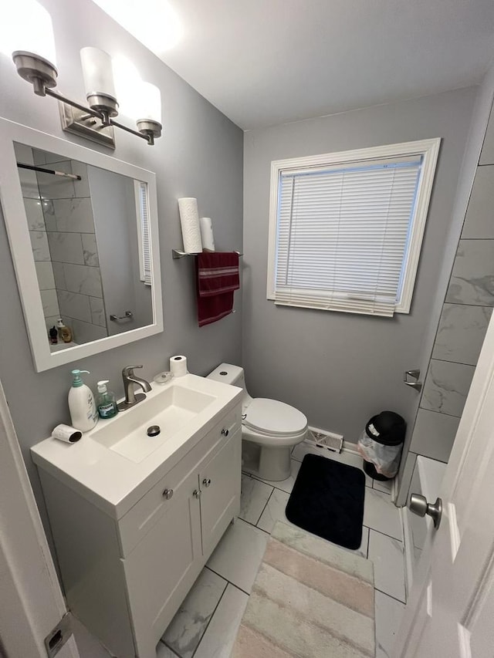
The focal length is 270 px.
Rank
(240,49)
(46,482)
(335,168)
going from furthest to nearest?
(335,168) → (240,49) → (46,482)

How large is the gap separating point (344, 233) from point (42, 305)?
5.62 feet

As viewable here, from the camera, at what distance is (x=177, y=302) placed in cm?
151

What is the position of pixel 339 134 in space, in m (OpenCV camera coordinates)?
(0.57, -1.19, 1.65)

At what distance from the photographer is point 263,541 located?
1.50 metres

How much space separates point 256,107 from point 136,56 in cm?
72

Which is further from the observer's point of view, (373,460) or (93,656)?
(373,460)

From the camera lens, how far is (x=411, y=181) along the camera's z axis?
5.17ft

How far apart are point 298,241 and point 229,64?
1.03 metres

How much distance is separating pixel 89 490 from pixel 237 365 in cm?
156

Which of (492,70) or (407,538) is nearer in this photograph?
(492,70)

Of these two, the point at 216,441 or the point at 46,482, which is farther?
the point at 216,441

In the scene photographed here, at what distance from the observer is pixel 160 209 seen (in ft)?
4.35

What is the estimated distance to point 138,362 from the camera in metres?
1.33

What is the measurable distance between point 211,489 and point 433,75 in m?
2.20

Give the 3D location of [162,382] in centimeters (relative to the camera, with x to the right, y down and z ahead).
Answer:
(-45, 29, 142)

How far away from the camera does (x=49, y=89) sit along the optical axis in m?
0.77

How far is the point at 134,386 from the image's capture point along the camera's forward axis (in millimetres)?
1307

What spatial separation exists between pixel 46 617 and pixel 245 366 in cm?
198

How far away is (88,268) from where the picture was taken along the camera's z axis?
108 cm

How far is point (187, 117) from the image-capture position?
4.59 feet

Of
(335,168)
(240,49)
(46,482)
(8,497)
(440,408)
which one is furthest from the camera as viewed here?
(335,168)

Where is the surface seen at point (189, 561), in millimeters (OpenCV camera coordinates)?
(-247, 999, 1154)
